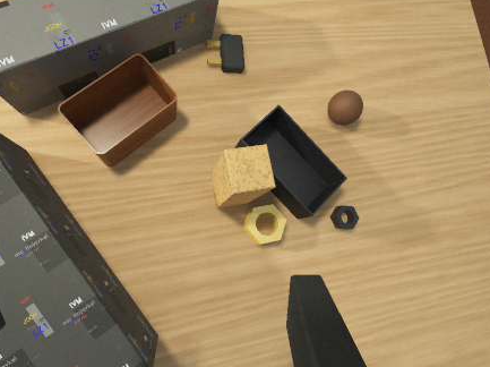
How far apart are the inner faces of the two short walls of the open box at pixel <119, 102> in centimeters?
9.2 cm
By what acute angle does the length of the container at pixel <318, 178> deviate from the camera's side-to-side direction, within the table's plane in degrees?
45°
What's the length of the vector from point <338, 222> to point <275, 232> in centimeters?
8.0 cm
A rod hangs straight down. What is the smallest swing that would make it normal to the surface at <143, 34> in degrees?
90°
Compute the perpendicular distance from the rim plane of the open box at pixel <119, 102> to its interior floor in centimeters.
4.3 cm
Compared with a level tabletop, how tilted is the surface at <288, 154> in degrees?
1°
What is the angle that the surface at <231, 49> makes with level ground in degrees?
0°
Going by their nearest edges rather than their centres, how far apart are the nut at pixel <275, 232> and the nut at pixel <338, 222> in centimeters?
6.2 cm
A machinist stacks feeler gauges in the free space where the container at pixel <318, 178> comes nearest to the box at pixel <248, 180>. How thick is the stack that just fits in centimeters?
0.9 cm
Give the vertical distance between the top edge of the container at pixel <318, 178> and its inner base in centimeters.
3.7 cm
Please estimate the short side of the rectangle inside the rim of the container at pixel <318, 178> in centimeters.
5.5 cm
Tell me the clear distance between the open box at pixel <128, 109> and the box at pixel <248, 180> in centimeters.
7.2 cm
